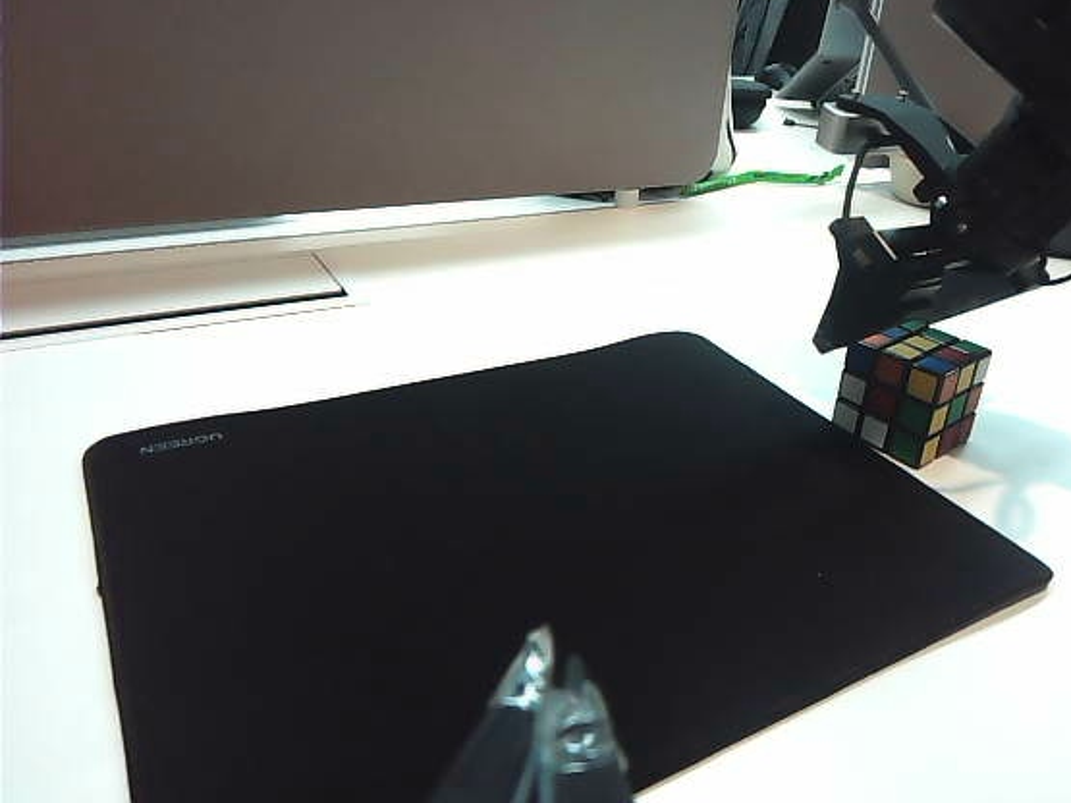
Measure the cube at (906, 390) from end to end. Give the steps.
Real span: about 7.5 cm
Edge pixels: (845, 370), (975, 413)
Span in pixels = sqrt((975 - 845)^2 + (413 - 370)^2) = 137 px
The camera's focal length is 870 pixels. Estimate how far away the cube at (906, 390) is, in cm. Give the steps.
Depth = focal length * real span / span in pixels = 870 * 7.5 / 137 = 47.6 cm
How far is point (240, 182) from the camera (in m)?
0.661
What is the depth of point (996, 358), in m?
0.610
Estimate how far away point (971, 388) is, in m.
0.474
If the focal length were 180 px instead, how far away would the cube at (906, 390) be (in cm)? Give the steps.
Depth = focal length * real span / span in pixels = 180 * 7.5 / 137 = 9.9 cm
